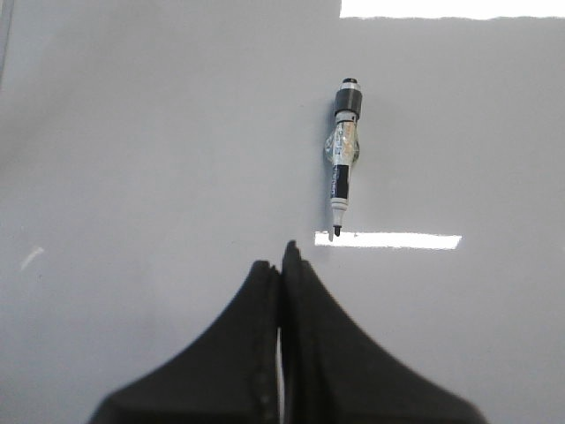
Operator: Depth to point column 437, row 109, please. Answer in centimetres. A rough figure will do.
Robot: Around 40 cm.
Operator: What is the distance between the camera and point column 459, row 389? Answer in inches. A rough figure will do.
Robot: Around 14 in.
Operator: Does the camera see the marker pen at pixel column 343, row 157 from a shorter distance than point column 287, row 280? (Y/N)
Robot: N.
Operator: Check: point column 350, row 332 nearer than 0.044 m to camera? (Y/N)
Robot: N.
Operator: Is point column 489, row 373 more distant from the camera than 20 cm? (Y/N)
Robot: Y.
